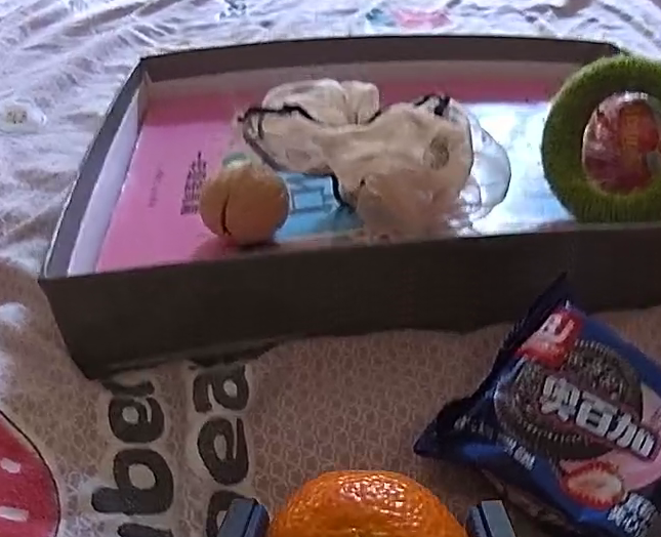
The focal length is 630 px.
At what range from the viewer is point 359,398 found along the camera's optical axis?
0.175m

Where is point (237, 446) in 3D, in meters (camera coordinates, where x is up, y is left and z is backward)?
(-0.046, 0.025, -0.160)

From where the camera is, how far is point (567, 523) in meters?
0.134

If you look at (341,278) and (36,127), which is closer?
(341,278)

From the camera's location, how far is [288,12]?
495 mm

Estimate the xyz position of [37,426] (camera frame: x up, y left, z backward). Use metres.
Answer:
(-0.042, 0.083, -0.161)

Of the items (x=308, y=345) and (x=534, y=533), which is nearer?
(x=534, y=533)

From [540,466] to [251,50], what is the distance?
300mm

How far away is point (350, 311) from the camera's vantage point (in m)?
0.190

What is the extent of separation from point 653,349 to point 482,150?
9.7 cm

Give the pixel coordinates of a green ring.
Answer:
(630, 154)

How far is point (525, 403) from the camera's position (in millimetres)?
149

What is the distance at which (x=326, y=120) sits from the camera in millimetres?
190

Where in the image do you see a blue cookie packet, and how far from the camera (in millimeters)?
(579, 436), 144 millimeters

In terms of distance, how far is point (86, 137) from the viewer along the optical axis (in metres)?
0.325

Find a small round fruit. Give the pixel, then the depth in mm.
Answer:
[241,205], 221 mm

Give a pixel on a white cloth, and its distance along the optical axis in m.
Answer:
[374,143], 0.190 m

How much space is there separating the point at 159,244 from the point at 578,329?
15.5cm

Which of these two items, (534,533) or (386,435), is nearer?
(534,533)

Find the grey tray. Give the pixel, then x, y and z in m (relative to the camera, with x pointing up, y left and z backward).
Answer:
[436, 292], at (-0.007, -0.032, -0.190)

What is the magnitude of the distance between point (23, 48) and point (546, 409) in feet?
1.534

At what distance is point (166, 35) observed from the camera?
456mm
